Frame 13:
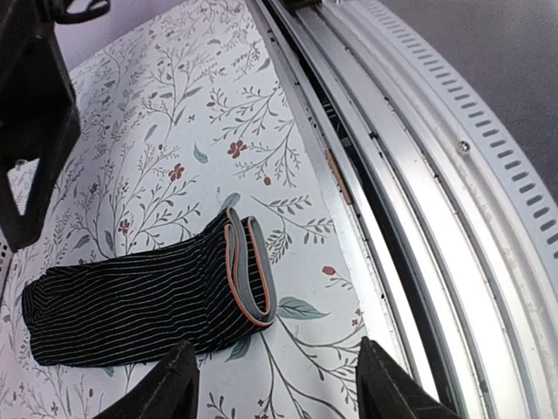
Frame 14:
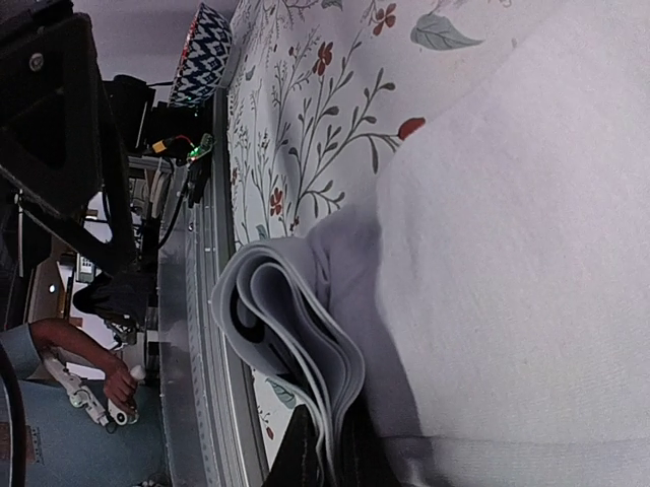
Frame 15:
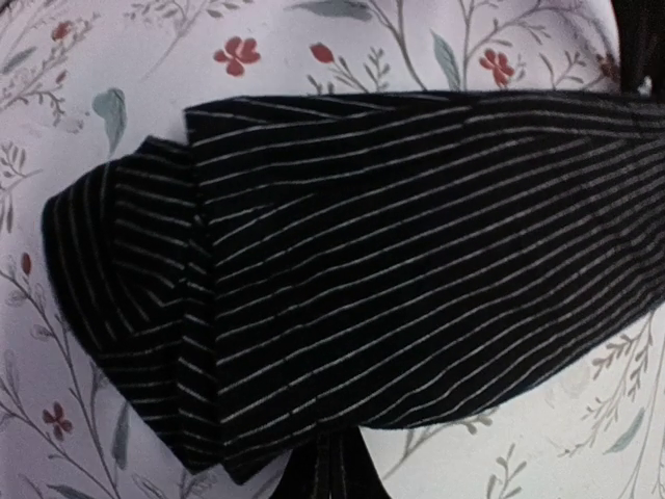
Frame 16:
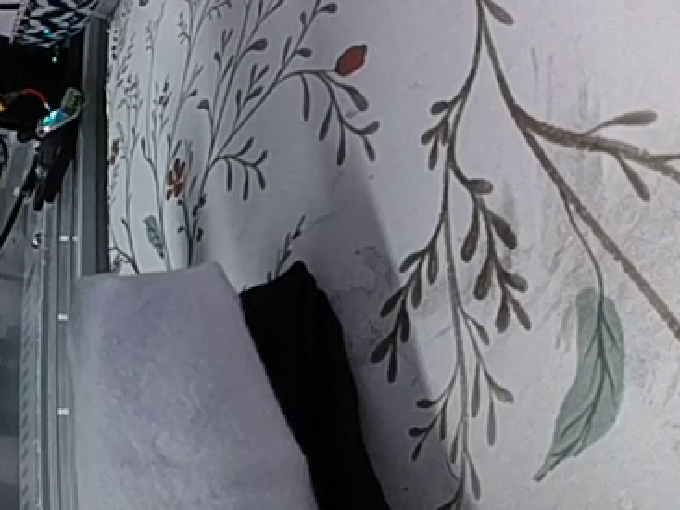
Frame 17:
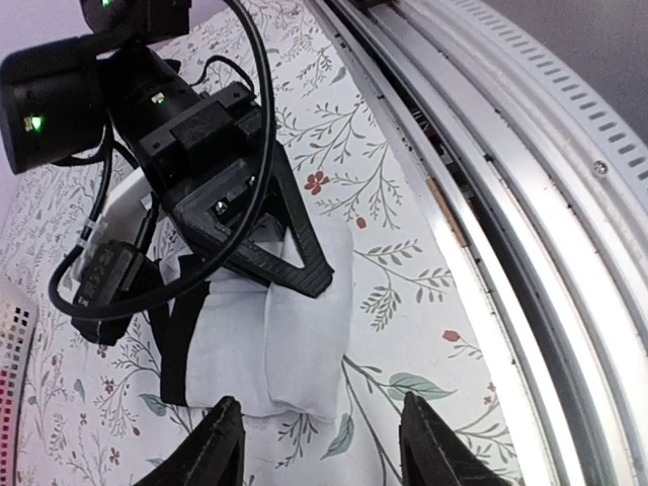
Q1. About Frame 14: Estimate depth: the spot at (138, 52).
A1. 46.6 cm

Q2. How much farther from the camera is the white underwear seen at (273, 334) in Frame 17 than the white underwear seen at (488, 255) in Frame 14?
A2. 9.4 cm

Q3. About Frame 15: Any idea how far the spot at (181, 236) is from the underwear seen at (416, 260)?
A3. 6.5 cm

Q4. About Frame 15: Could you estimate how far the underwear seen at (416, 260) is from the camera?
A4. 9.6 cm

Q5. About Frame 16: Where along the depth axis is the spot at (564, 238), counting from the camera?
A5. 8.9 cm

